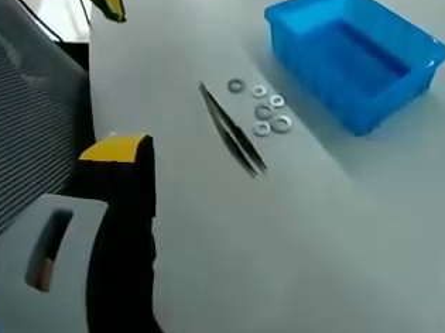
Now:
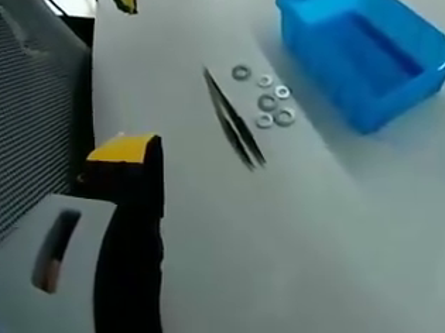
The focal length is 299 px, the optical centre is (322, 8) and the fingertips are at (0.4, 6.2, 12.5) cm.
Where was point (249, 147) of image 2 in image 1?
[250, 155]
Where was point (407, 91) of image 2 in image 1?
[396, 90]
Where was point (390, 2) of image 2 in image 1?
[375, 8]
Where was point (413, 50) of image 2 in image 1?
[400, 52]
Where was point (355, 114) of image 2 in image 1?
[348, 117]
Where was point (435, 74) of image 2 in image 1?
[423, 72]
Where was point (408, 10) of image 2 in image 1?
[394, 15]
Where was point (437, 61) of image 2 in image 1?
[424, 60]
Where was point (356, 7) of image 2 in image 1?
[343, 16]
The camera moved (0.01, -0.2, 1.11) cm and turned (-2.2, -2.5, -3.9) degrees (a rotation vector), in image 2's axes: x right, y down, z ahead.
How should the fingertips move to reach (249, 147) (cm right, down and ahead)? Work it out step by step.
In image 1: (250, 155)
Lens distortion: too large to triangulate
Depth by eye: about 21.8 cm
Right of the camera: about -5.9 cm
Down from the camera: about 11.3 cm
From the fingertips = (right, down, depth) - fingertips = (-5.9, 11.3, 21.8) - (0.4, 6.2, 12.5) = (-6.3, 5.1, 9.3) cm
If I closed now, would that point be between the fingertips? no
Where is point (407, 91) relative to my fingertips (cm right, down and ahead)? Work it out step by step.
In image 1: (396, 90)
Lens distortion: small
Without the rotation = (396, 90) rotated by (2.2, 2.5, 3.9) degrees = (404, 84)
Disparity in y = 84 - 91 = -7 px, too small to triangulate
Depth by eye: about 21.8 cm
Right of the camera: about 6.5 cm
Down from the camera: about 6.4 cm
From the fingertips = (right, down, depth) - fingertips = (6.5, 6.4, 21.8) - (0.4, 6.2, 12.5) = (6.1, 0.2, 9.3) cm
If I closed now, would that point be between the fingertips? no
